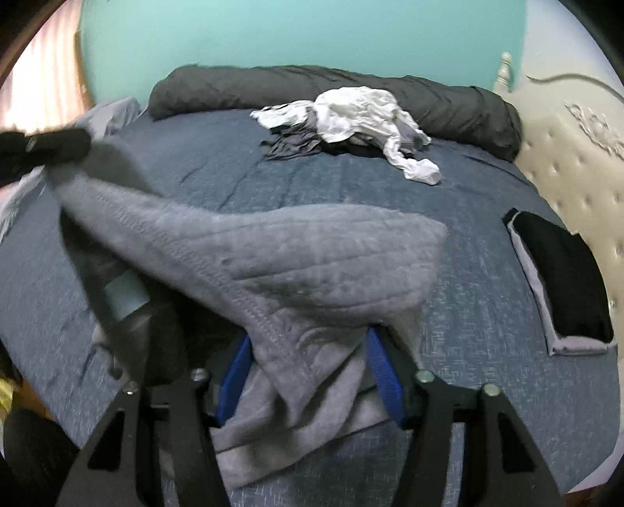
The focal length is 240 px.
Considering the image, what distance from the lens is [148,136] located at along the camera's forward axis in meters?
0.707

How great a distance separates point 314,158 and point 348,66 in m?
0.770

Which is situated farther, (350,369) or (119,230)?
(350,369)

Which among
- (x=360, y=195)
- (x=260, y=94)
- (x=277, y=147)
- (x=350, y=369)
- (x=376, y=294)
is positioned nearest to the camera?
(x=376, y=294)

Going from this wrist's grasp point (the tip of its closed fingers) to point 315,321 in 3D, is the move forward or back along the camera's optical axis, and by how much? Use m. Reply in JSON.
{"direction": "back", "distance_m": 0.021}

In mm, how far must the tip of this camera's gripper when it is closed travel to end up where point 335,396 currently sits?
43

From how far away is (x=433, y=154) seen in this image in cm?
67.0

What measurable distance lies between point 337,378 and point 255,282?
0.078 meters

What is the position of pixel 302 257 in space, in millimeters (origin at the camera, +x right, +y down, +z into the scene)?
(-4, -4, 97)

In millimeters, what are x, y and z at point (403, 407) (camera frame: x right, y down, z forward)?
(29, 45, 63)

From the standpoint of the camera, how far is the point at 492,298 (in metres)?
0.309

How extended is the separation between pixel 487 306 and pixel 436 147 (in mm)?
675

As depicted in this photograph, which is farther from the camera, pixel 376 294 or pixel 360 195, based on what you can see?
pixel 360 195

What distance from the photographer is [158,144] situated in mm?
639

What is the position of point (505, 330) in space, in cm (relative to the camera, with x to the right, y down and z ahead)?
(29.6, 9.6, 26.7)

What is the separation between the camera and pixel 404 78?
31.04 inches

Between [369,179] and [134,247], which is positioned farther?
[369,179]

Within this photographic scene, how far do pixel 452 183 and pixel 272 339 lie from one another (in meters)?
0.654

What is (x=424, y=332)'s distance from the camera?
0.280 m

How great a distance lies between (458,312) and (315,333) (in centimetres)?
28.4

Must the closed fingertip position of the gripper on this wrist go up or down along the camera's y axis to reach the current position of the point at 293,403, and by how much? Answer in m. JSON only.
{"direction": "down", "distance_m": 0.034}

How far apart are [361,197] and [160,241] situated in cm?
43.3

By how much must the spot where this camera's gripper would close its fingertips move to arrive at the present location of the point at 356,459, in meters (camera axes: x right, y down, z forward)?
(0.043, 0.153, 0.048)

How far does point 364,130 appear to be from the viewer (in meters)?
0.568

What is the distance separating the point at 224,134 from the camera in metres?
0.657

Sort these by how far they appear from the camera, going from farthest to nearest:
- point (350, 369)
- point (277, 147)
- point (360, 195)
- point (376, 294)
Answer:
point (277, 147)
point (360, 195)
point (350, 369)
point (376, 294)

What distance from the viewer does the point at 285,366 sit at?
10.6 centimetres
